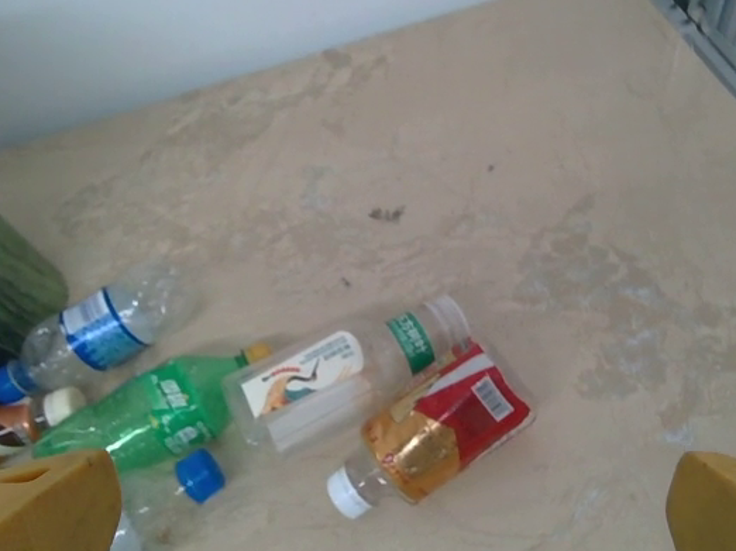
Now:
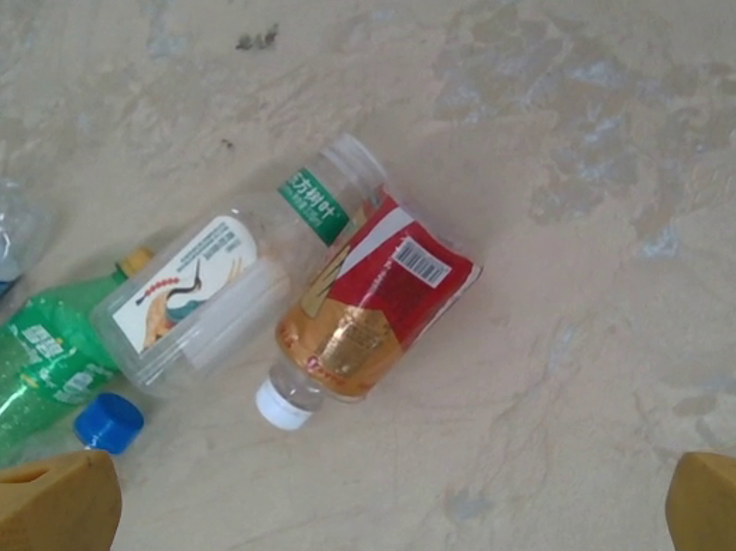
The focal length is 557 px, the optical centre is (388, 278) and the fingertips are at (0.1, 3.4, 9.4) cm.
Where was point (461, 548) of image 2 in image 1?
out of view
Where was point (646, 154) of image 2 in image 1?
[675, 363]
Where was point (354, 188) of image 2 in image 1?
[445, 335]
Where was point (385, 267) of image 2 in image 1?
[465, 395]
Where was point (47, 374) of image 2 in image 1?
[167, 420]
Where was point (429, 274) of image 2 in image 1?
[496, 409]
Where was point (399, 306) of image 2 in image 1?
[468, 429]
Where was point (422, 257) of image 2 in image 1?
[494, 394]
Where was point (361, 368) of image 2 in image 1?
[425, 473]
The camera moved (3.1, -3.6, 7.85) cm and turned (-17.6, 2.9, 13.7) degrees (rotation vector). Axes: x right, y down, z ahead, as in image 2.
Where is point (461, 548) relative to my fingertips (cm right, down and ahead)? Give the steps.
In image 1: out of view, so can't triangulate
Estimated depth ≈ 26.8 cm
Right of the camera = (x - centre x) * depth / focal length = (461 - 388) * 26.8 / 557 = 3.5 cm
Down from the camera = (y - centre y) * depth / focal length = (548 - 278) * 26.8 / 557 = 13.0 cm
Offset = (right, down, depth) - fingertips = (3.5, 13.0, 26.8) - (0.1, 3.4, 9.4) = (3.4, 9.6, 17.4) cm
Between the fingers? no
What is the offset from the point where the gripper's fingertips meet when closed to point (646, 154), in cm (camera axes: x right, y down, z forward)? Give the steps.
In image 1: (675, 363)
Lens distortion: small
With the camera's turn undone = (675, 363) rotated by (17.6, -2.9, -13.7) degrees = (637, 125)
Parallax in y = 125 - 154 = -29 px
Pixels from centre = 125 - 278 = -153 px
Depth = (focal length * move down - pixels from centre * move ahead) / parallax = (557 * (-3.6) - (-153) * 7.85) / (-29) = (-2005.2 - (-1201.05)) / (-29) = -804.15 / (-29) = 27.7 cm
Right of the camera = (x - centre x) * depth / focal length = (646 - 388) * 27.7 / 557 = 12.8 cm
Down from the camera = (y - centre y) * depth / focal length = (154 - 278) * 27.7 / 557 = -6.2 cm
Offset = (right, down, depth) - fingertips = (12.8, -6.2, 27.7) - (0.1, 3.4, 9.4) = (12.7, -9.6, 18.3) cm
Between the fingers? no
